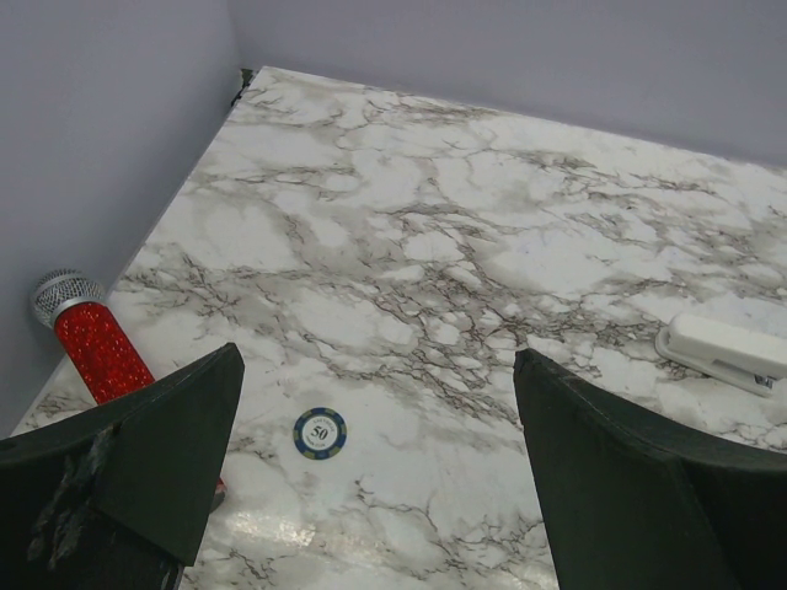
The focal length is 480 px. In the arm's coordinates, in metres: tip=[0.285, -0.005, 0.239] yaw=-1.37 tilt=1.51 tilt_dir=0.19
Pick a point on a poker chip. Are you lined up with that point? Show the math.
Poker chip: pixel (321, 429)
Where the gripper would land if lowered straight down: (356, 520)
Offset right in the picture ≈ -0.029 m
Offset up in the picture ≈ 0.063 m
Picture right, in the arm's axes = (cos(yaw), sin(yaw)) = (cos(-1.37), sin(-1.37)) = (0.199, -0.980)
Picture up, in the arm's axes = (-sin(yaw), cos(yaw)) = (0.980, 0.199)
Move = offset right · picture right + offset up · picture up = -0.029 · (0.199, -0.980) + 0.063 · (0.980, 0.199) = (0.056, 0.041) m
Goal = tip + move = (0.285, -0.005) + (0.056, 0.041) = (0.341, 0.036) m
Distance to move = √(0.056² + 0.041²) = 0.069 m
Lined up (within 0.02 m)? 0.069 ≥ 0.02, so no
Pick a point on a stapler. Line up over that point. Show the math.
Stapler: pixel (747, 359)
Where the gripper would land if lowered straight down: (356, 520)
Offset right in the picture ≈ 0.309 m
Offset up in the picture ≈ 0.115 m
Picture right, in the arm's axes = (cos(yaw), sin(yaw)) = (cos(-1.37), sin(-1.37)) = (0.199, -0.980)
Picture up, in the arm's axes = (-sin(yaw), cos(yaw)) = (0.980, 0.199)
Move = offset right · picture right + offset up · picture up = 0.309 · (0.199, -0.980) + 0.115 · (0.980, 0.199) = (0.174, -0.280) m
Goal = tip + move = (0.285, -0.005) + (0.174, -0.280) = (0.459, -0.285) m
Distance to move = √(0.174² + (-0.280)²) = 0.330 m
Lined up to begin with (within 0.02 m)? 0.330 ≥ 0.02, so no
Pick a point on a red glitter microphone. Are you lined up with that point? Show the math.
Red glitter microphone: pixel (67, 300)
Where the gripper would land if lowered straight down: (356, 520)
Offset right in the picture ≈ -0.227 m
Offset up in the picture ≈ 0.141 m
Picture right, in the arm's axes = (cos(yaw), sin(yaw)) = (cos(-1.37), sin(-1.37)) = (0.199, -0.980)
Picture up, in the arm's axes = (-sin(yaw), cos(yaw)) = (0.980, 0.199)
Move = offset right · picture right + offset up · picture up = -0.227 · (0.199, -0.980) + 0.141 · (0.980, 0.199) = (0.093, 0.251) m
Goal = tip + move = (0.285, -0.005) + (0.093, 0.251) = (0.378, 0.246) m
Distance to move = √(0.093² + 0.251²) = 0.268 m
Lined up (within 0.02 m)? 0.268 ≥ 0.02, so no
